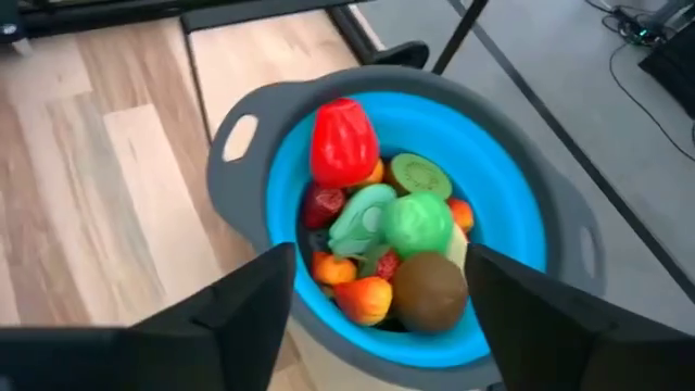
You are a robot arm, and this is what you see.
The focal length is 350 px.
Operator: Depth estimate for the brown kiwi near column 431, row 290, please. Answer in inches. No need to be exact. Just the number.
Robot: 8
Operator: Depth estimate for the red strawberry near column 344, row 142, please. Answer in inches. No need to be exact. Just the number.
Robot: 9
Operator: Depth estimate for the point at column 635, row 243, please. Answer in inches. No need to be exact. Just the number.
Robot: 60
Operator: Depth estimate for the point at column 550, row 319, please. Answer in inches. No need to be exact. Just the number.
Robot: 3
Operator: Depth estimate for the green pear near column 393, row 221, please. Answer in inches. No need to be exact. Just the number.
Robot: 9
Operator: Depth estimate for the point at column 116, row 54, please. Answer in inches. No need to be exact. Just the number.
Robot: 14
